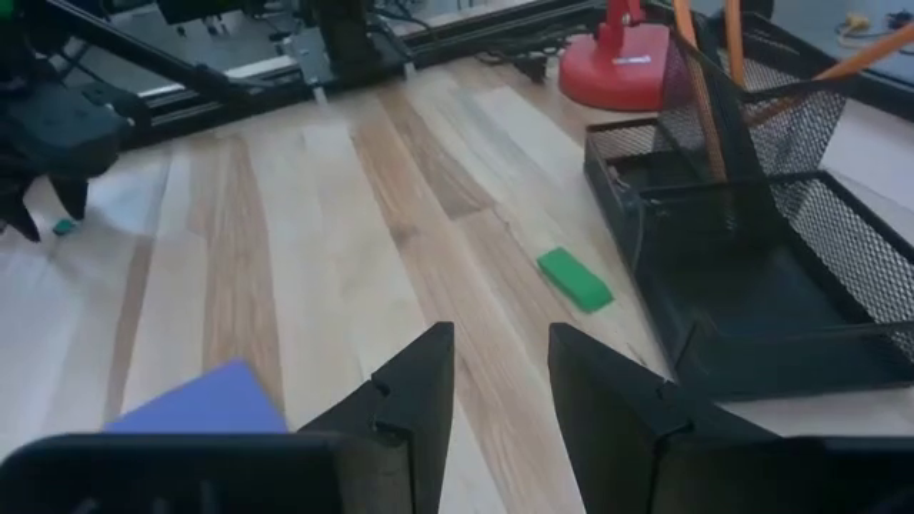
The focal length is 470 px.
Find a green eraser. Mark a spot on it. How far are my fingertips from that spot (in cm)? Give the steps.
Where the fingertips would meet: pixel (504, 337), depth ≈ 10.9 cm
Green eraser: pixel (581, 286), depth ≈ 27.3 cm
Forward = object depth - fingertip depth = 27.3 - 10.9 = 16.4 cm
Right of the fingertips ≈ 6.2 cm
Down from the fingertips ≈ -0.2 cm
Total distance = √(forward² + right² + down²) = √(16.4² + 6.2² + (-0.2)²) = 17.5 cm
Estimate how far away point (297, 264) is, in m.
0.33
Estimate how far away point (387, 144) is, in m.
0.43
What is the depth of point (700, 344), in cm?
19.9
